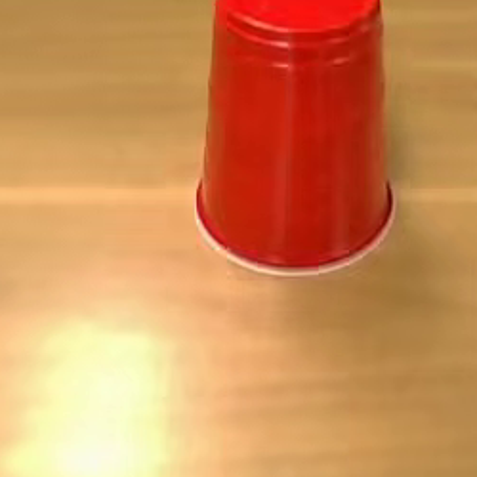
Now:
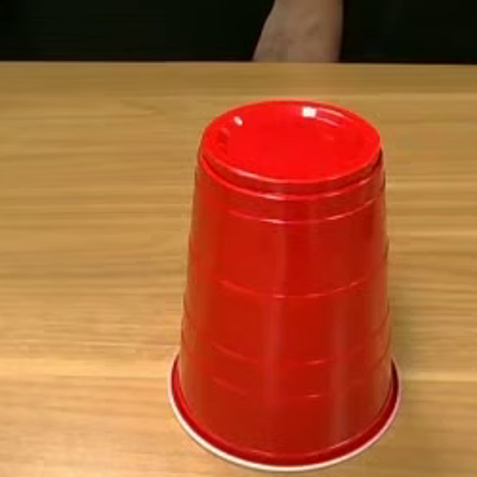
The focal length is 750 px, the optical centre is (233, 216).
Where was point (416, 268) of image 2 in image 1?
[411, 95]
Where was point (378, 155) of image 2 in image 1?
[377, 0]
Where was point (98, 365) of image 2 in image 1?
[130, 191]
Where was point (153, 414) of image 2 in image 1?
[181, 231]
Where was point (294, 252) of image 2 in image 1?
[302, 92]
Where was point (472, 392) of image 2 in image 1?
[455, 207]
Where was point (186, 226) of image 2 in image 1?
[200, 63]
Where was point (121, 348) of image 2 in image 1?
[149, 176]
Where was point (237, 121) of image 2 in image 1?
out of view
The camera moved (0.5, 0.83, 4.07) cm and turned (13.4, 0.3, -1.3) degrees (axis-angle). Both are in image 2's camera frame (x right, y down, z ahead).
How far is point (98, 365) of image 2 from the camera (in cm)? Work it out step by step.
In image 1: (130, 191)
Lens distortion: small
Without the rotation = (130, 191) rotated by (-13.4, -0.3, 1.3) degrees = (123, 366)
Parallax in x = 123 - 98 = 25 px
Pixels from centre = 123 - 233 = -110 px
Depth = (focal length * move right - pixels from centre * move ahead) / parallax = (750 * 0.5 - (-110) * 4.07) / 25 = (375 - (-447.7)) / 25 = 822.7 / 25 = 32.9 cm
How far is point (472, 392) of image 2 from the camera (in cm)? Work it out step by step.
In image 1: (455, 207)
Lens distortion: small
Without the rotation = (455, 207) rotated by (-13.4, -0.3, 1.3) degrees = (455, 390)
Parallax in x = 455 - 472 = -17 px
Pixels from centre = 455 - 233 = 222 px
Depth = (focal length * move right - pixels from centre * move ahead) / parallax = (750 * 0.5 - 222 * 4.07) / (-17) = (375 - 903.54) / (-17) = -528.54 / (-17) = 31.1 cm
